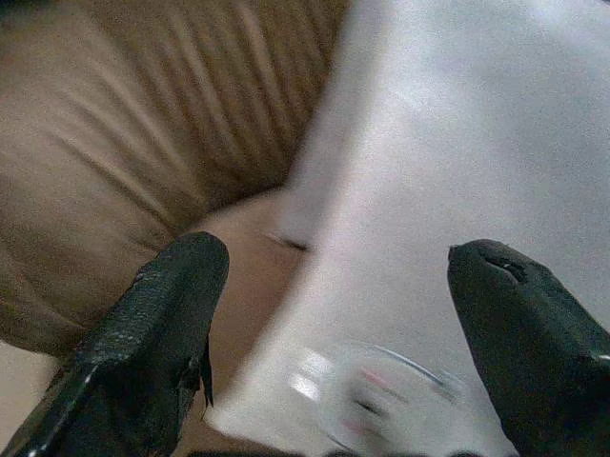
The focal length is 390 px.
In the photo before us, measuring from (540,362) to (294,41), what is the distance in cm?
60.4

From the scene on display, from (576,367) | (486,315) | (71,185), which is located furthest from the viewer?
(71,185)

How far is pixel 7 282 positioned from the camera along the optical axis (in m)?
0.41

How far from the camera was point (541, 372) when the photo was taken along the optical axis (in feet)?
0.22

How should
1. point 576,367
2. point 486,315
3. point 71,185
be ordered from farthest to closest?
point 71,185
point 486,315
point 576,367

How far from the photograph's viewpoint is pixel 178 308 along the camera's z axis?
68 mm

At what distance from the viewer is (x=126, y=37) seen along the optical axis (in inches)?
20.85

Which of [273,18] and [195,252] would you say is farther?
[273,18]

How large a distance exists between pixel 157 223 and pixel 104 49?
248 millimetres

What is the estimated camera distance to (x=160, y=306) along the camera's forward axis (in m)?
0.07

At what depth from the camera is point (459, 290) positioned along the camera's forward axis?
10.0 cm

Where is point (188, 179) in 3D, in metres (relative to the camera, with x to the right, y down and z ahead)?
(-0.191, -0.074, 0.609)

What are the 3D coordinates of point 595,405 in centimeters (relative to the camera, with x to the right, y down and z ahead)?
(4.5, 2.8, 6.1)

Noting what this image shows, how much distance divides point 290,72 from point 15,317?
47.9 cm

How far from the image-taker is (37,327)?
44.5 cm

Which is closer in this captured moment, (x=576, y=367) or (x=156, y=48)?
(x=576, y=367)

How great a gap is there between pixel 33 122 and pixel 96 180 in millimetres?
92

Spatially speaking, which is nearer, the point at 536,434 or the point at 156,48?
the point at 536,434

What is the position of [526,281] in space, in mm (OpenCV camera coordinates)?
(42, 11, 75)

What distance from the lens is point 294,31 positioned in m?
0.58

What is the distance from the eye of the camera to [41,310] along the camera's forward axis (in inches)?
17.26

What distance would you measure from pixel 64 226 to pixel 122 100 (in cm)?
19.0

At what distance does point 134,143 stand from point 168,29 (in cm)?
16.8
